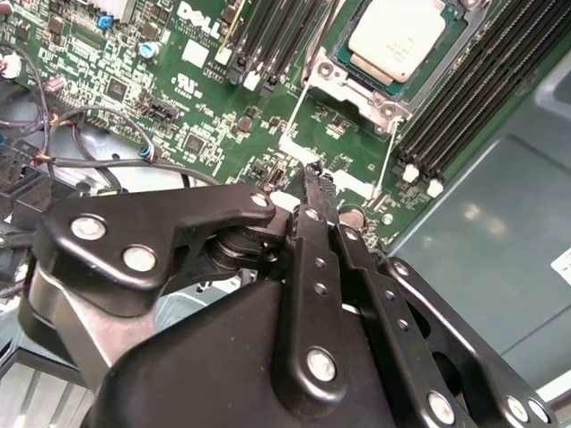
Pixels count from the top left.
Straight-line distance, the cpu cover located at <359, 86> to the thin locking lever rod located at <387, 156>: 5.1 centimetres.
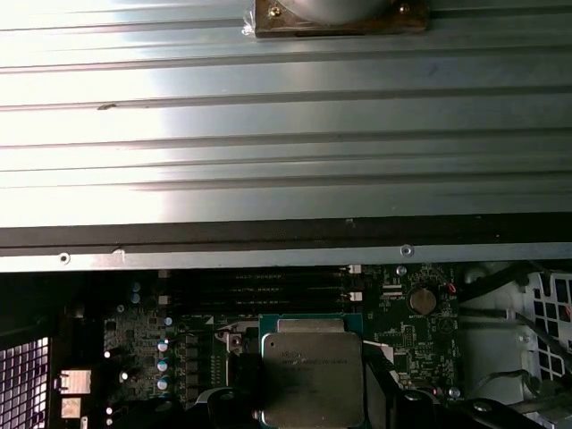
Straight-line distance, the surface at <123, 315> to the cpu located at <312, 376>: 20.7 centimetres.
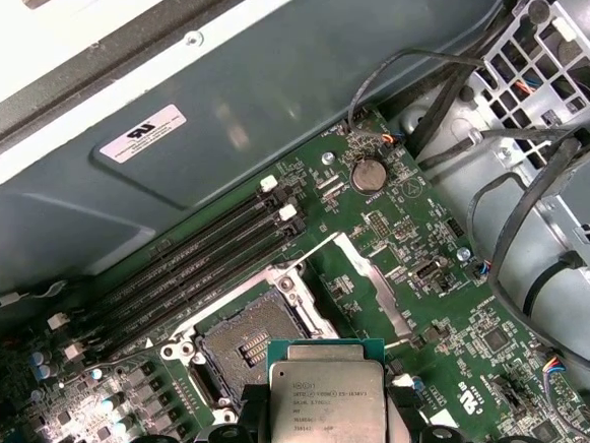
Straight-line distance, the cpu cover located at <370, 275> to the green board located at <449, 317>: 5.3 centimetres.
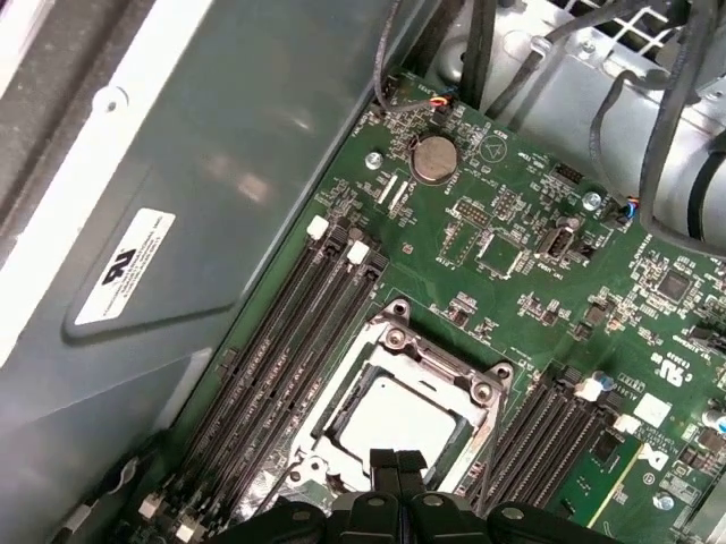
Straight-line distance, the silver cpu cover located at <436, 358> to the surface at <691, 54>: 14.0 centimetres.
